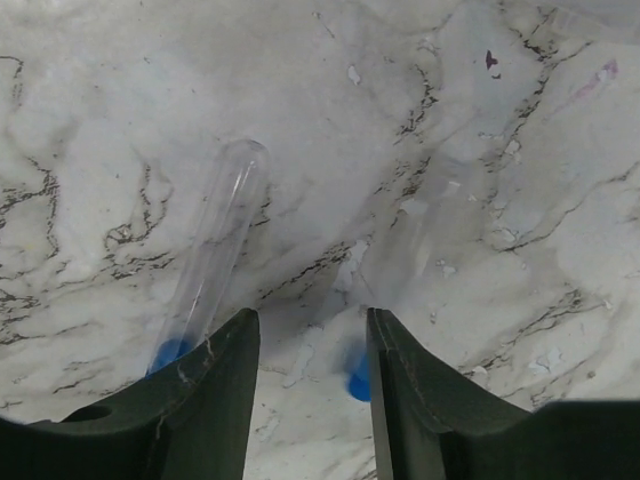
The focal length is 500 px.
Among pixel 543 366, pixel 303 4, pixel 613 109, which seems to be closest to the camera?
pixel 303 4

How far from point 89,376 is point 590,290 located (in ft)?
0.581

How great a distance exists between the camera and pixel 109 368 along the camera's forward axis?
0.156 meters

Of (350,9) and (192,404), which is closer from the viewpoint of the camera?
(192,404)

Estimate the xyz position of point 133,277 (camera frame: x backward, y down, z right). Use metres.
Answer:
(-0.145, 0.011, -0.054)

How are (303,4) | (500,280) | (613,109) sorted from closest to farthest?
(303,4) < (613,109) < (500,280)

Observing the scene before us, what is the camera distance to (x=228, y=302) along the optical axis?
0.154 metres

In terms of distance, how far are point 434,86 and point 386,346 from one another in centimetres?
7.4

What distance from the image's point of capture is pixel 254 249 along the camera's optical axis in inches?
5.82

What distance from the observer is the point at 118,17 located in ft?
0.383

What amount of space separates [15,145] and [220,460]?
0.091 metres

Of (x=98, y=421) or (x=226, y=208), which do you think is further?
(x=226, y=208)

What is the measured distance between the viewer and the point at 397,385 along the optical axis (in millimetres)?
87

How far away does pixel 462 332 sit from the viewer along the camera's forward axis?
6.98 inches

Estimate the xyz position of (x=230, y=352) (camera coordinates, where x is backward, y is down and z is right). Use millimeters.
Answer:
(-105, 24, -19)

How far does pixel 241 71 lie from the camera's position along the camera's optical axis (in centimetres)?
12.6

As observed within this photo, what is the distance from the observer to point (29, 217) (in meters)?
0.132

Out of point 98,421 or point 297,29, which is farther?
point 297,29

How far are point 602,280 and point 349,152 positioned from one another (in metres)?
0.112

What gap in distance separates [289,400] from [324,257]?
0.189ft

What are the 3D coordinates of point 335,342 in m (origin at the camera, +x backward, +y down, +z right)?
(-0.168, 0.035, 0.005)

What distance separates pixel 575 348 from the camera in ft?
0.630

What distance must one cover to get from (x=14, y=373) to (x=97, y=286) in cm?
4.0
